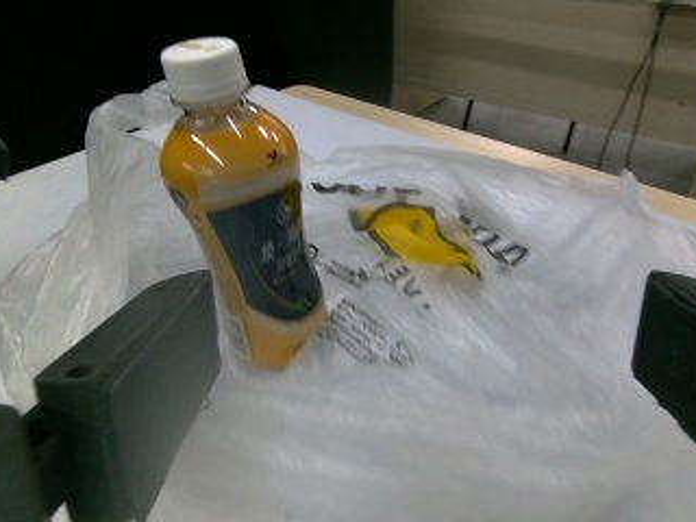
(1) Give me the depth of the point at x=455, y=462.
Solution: 21.2 cm
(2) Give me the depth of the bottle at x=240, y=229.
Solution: 20.7 cm
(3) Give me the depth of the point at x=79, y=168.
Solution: 49.1 cm
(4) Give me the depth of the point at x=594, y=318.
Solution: 26.7 cm
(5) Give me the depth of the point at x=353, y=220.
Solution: 35.1 cm
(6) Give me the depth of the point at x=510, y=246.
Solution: 32.0 cm
